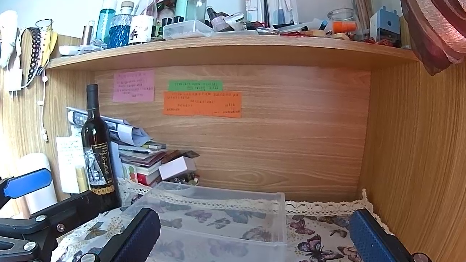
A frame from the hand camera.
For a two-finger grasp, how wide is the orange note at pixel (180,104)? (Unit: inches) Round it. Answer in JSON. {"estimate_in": 2}
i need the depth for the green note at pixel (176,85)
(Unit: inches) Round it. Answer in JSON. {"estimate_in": 21}
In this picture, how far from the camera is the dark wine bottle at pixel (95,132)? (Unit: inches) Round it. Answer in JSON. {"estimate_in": 15}
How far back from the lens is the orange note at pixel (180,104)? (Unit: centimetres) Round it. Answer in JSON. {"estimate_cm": 54}
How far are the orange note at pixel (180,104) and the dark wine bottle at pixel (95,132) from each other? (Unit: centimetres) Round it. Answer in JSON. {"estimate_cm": 23}
